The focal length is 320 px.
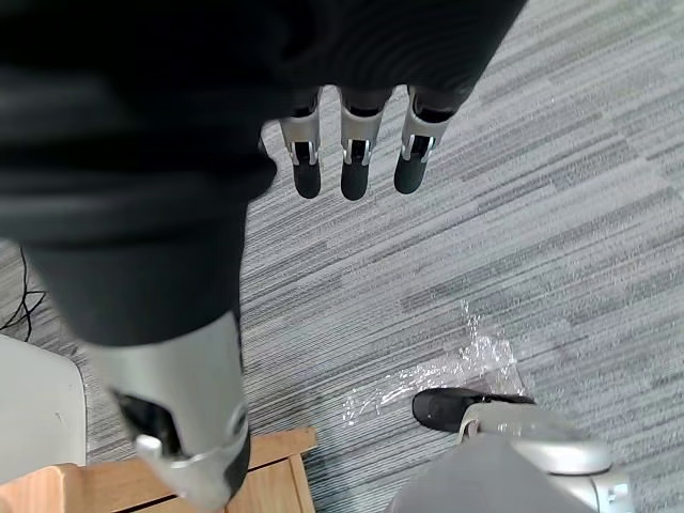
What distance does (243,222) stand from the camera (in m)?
0.069

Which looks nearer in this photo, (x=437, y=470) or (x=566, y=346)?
(x=437, y=470)

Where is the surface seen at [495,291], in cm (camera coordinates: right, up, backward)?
(30.2, -4.1, -60.1)

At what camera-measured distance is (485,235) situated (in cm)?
63.4

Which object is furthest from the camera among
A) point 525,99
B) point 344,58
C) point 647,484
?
point 525,99

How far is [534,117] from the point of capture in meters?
0.680

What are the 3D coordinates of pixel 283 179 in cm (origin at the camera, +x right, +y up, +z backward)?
(-12.4, 22.4, -79.9)

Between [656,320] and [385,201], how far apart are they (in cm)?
51.7

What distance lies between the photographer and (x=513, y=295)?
1.944 ft

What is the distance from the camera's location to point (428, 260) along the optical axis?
2.126 ft

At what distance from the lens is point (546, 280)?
1.924ft

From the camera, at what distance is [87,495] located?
22.2cm

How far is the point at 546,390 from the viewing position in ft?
1.787

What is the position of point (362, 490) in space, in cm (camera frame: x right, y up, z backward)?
(5.2, -39.1, -57.0)

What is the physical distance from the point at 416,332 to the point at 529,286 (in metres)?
0.221

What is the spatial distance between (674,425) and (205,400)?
0.730 metres

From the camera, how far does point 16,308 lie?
0.971 meters

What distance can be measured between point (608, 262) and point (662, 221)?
4.70 inches

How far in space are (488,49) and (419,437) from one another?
2.013 ft

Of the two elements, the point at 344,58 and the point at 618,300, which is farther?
the point at 618,300

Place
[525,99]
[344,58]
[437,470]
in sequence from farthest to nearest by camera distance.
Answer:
[525,99] > [437,470] > [344,58]

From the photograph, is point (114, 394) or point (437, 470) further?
point (437, 470)
